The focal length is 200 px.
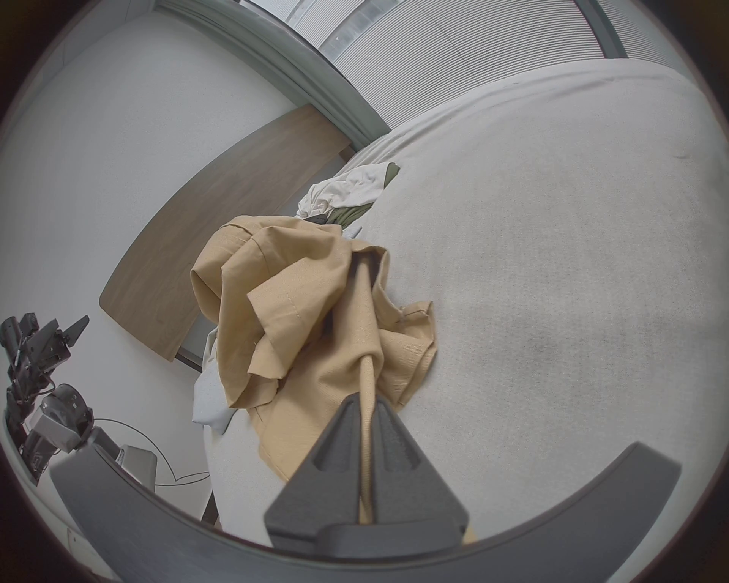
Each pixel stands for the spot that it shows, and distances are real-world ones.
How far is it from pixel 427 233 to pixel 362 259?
3.14 inches

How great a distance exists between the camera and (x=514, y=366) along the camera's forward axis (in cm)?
7.1

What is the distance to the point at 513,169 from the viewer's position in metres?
0.137

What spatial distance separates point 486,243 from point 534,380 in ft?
0.307

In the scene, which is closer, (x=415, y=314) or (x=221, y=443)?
(x=415, y=314)

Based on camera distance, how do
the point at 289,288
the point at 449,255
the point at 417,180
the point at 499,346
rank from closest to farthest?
the point at 499,346 → the point at 289,288 → the point at 449,255 → the point at 417,180

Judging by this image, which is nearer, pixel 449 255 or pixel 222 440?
pixel 449 255

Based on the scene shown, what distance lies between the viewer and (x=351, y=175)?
1.333ft

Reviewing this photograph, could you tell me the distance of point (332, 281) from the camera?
115 mm

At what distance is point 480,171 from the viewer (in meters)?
0.170

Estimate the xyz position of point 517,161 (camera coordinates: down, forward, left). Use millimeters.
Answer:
(-127, 138, -150)

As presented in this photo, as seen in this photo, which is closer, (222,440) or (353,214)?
(222,440)

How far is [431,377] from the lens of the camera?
0.318 feet

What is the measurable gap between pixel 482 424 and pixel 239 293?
0.185 meters

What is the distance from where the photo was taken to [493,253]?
0.113 m

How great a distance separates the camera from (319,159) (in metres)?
0.951

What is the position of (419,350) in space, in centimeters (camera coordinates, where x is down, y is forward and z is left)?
(3.2, 10.4, -3.1)

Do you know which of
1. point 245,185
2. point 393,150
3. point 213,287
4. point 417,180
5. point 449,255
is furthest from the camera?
point 245,185

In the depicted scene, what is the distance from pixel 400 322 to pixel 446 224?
0.099 meters

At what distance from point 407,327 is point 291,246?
0.113 meters

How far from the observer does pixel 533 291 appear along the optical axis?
8.3 cm

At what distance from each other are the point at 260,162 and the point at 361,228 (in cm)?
85.7

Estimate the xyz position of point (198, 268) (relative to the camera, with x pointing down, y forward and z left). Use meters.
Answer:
(-0.024, 0.164, 0.170)
